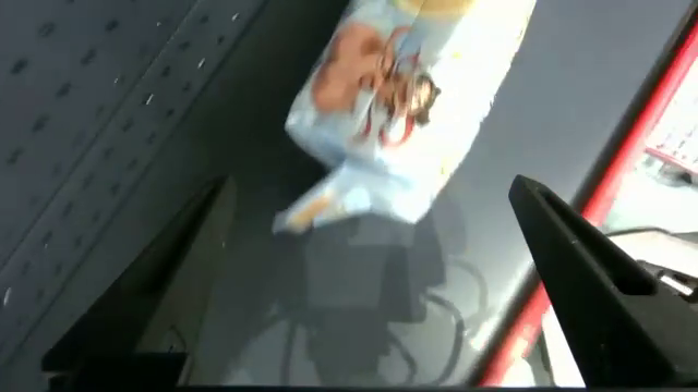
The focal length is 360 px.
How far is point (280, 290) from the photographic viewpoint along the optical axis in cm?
25.5

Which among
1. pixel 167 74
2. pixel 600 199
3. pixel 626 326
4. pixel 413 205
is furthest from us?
pixel 167 74

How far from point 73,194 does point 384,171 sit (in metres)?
0.227

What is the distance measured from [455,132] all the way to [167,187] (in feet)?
0.766

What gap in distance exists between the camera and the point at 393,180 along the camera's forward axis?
15.9 centimetres

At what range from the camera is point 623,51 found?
226mm

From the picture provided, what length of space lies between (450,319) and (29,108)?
0.283 metres

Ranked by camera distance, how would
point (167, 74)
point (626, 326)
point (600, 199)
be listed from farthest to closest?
1. point (167, 74)
2. point (600, 199)
3. point (626, 326)

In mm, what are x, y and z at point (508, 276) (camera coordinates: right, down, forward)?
(97, 46, 221)

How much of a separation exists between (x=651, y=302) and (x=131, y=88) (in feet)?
0.965

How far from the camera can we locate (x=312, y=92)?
166 millimetres

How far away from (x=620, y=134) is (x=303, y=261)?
0.719 ft

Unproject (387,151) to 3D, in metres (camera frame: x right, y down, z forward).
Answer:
(0.015, -0.021, 0.151)

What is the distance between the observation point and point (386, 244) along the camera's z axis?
0.792ft

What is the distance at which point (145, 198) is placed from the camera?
0.286 m

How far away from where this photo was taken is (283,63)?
0.293 m

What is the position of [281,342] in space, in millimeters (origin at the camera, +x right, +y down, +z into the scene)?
(-48, 98, 247)

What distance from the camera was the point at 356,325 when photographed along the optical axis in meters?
0.237

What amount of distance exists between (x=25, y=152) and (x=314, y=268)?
0.634 feet

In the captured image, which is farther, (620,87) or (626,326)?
(620,87)

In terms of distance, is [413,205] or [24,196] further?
[24,196]

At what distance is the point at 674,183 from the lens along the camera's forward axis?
3.211 ft

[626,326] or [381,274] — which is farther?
[381,274]
